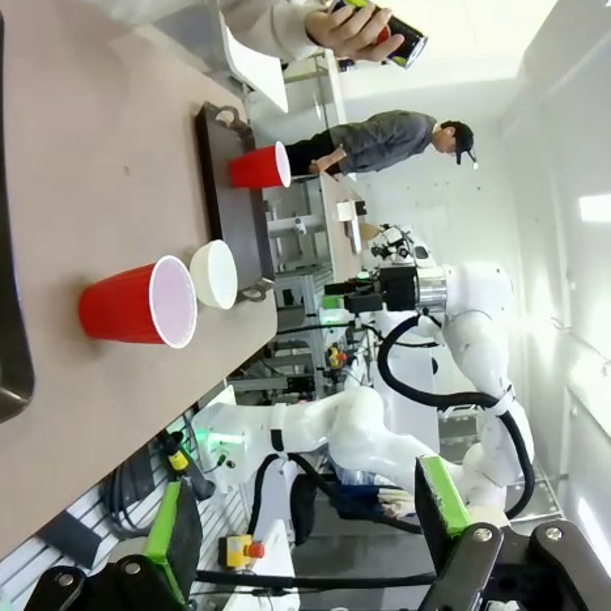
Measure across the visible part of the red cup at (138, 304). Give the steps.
Real span ≈ 7.8 cm
Endpoints: (134, 341), (143, 267)
Span in pixels = sqrt((143 - 134)^2 + (341 - 267)^2) = 75 px
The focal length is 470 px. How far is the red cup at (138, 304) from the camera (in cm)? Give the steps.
Depth = focal length * real span / span in pixels = 470 * 7.8 / 75 = 48.9 cm
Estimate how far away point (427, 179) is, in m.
4.788
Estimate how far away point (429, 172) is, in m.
4.766
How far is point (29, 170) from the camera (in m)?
0.438
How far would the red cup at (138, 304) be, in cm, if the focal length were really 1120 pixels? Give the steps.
Depth = focal length * real span / span in pixels = 1120 * 7.8 / 75 = 116.5 cm
